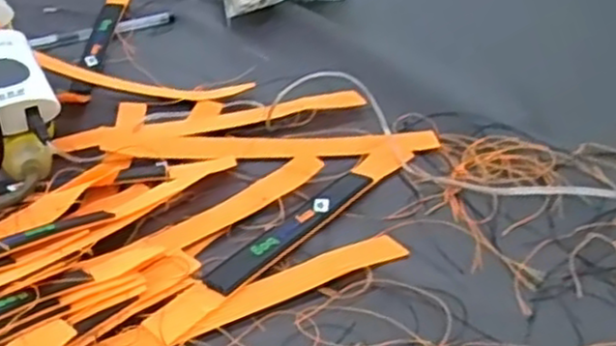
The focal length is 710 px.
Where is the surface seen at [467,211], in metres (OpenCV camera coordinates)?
(0.090, 0.024, 0.454)

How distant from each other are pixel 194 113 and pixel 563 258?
251 millimetres

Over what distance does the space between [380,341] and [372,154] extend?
0.155 m

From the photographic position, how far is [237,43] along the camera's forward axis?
0.599 meters

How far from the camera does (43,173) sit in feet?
1.411

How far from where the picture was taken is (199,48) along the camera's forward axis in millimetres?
586

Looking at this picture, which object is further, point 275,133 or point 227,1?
point 227,1

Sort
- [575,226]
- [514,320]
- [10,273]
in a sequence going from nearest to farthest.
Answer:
[10,273] → [514,320] → [575,226]

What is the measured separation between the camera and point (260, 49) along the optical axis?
598 millimetres

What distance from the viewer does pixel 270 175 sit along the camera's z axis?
456 mm

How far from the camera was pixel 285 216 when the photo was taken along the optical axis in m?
0.427

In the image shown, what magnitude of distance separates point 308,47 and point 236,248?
0.803 ft

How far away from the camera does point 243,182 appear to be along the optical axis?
453 mm

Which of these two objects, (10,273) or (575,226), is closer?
(10,273)

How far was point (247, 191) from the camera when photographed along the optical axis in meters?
0.444

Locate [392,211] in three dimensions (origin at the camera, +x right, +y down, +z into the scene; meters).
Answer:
(0.048, 0.024, 0.453)

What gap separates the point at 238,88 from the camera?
528 mm

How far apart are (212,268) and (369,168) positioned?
0.440 ft

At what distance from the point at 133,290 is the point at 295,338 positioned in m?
0.085

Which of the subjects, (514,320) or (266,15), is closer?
(514,320)

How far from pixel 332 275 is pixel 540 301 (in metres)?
0.104

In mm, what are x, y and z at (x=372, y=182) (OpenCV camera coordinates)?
(37, 6, 463)

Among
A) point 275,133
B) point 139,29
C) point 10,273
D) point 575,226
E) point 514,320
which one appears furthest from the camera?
point 139,29
